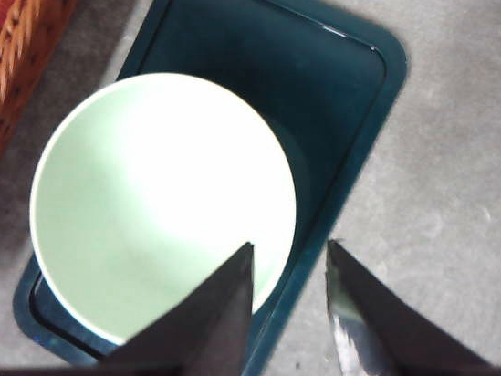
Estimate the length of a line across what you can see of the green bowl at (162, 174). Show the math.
True size ≈ 12.9 cm
Opposite edges: (31, 234), (289, 170)
Apparent size = √((289 - 31)² + (234 - 170)²) = 266 px
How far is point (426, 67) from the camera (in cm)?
24.6
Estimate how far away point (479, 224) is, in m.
0.240
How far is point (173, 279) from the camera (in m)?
0.239
